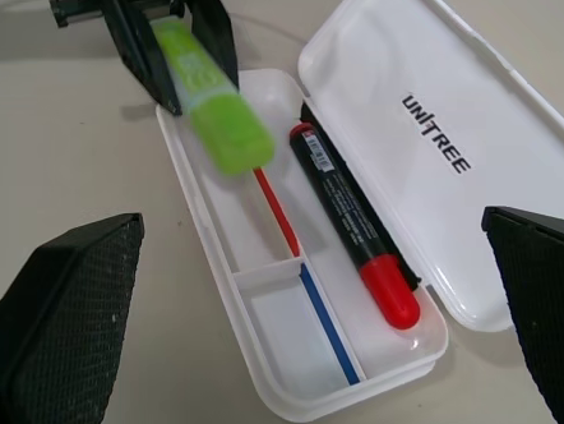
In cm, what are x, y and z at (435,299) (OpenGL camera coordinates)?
(7.7, -4.3, -25.4)

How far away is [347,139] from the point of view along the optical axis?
11.57 inches

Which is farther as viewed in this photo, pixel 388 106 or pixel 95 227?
pixel 388 106

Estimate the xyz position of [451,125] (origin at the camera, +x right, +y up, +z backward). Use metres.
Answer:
(0.084, 0.043, -0.248)

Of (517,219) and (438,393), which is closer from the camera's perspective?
(517,219)

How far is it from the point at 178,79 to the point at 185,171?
0.049 meters

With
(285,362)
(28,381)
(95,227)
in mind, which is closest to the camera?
(28,381)

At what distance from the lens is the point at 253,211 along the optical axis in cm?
26.7

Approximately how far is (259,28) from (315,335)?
0.796 ft

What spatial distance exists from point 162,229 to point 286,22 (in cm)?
21.0

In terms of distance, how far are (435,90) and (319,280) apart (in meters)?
0.113

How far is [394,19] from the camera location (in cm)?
27.3

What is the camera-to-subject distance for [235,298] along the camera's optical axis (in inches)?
8.93

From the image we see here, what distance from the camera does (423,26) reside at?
26.0 cm

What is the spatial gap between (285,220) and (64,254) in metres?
0.185

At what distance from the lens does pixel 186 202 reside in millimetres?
266

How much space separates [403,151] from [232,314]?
4.84 inches

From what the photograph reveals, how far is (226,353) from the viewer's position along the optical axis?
219mm

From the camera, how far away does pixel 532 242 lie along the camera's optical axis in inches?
3.31

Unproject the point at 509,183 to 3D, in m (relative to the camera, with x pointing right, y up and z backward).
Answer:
(0.102, 0.013, -0.226)

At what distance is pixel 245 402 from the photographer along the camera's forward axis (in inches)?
8.16

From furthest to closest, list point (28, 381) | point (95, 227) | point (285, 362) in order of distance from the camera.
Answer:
1. point (285, 362)
2. point (95, 227)
3. point (28, 381)
